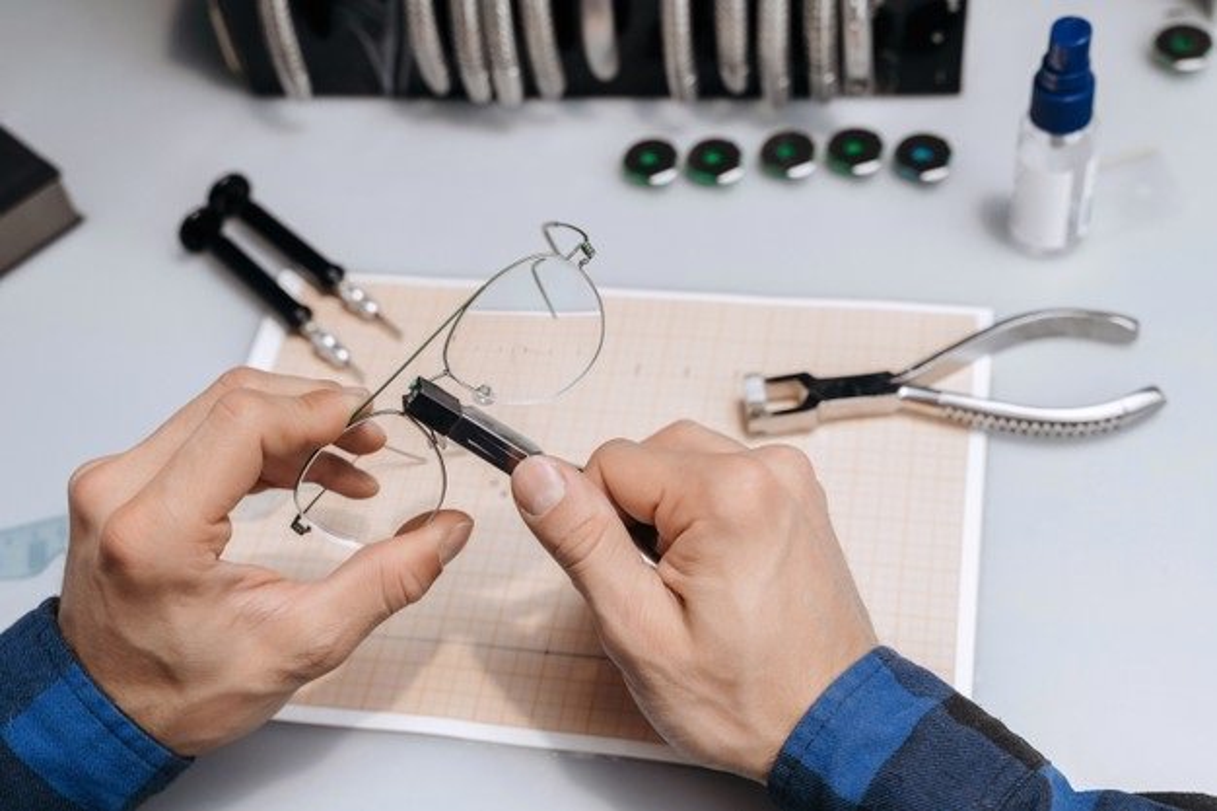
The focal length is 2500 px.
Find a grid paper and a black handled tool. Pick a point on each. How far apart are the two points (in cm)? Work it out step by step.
Grid paper: at (634, 389), depth ~ 97.2 cm
Black handled tool: at (294, 247), depth ~ 102.8 cm
Offset across the image ~ 15.1 cm
Depth offset = 102.8 - 97.2 = 5.6 cm
Distance = sqrt(offset across the image**2 + depth offset**2) = sqrt(15.1**2 + 5.6**2) = 16.1 cm
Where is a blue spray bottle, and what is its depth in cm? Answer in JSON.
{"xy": [1056, 146], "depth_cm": 97.4}
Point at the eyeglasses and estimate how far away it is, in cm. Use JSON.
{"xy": [483, 366], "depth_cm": 87.1}
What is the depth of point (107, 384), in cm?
101.8
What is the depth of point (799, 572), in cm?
82.1
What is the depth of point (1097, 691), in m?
0.875
